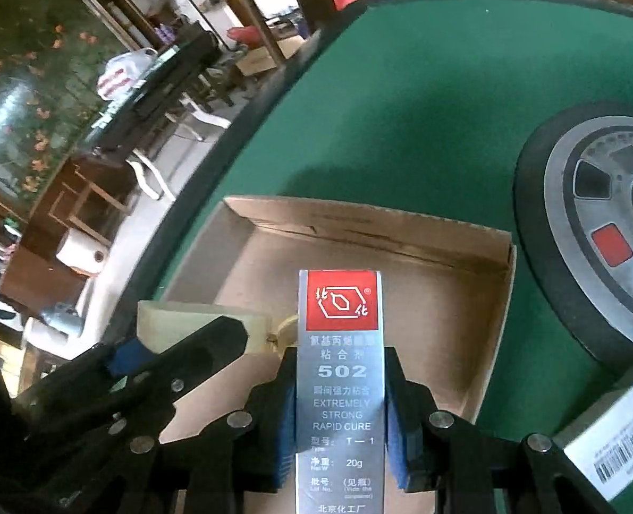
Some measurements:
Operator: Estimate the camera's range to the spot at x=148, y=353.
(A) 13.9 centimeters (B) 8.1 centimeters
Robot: (A) 13.9 centimeters
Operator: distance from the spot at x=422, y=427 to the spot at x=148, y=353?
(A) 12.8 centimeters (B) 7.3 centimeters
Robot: (A) 12.8 centimeters
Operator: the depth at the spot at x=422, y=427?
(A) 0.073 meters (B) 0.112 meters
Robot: (A) 0.073 meters
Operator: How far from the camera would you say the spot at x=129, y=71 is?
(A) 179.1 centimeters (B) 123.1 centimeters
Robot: (B) 123.1 centimeters
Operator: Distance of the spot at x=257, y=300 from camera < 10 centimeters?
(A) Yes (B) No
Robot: (B) No
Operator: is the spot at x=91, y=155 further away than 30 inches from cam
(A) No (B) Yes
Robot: (B) Yes
